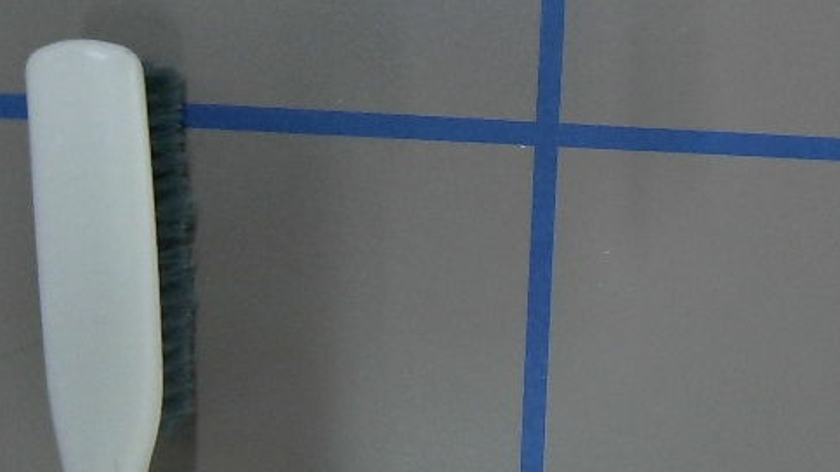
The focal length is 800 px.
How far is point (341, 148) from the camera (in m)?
0.330
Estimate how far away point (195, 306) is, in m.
0.327
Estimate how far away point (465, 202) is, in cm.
33.5
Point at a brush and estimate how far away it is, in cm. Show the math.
Position in the image: (111, 195)
Edge pixels: (47, 369), (191, 362)
Size in the image = sqrt((191 - 47)^2 + (369 - 362)^2) = 144 px
Real size: about 5.5 cm
Depth = focal length * real size / size in the image = 800 * 5.5 / 144 = 30.6 cm
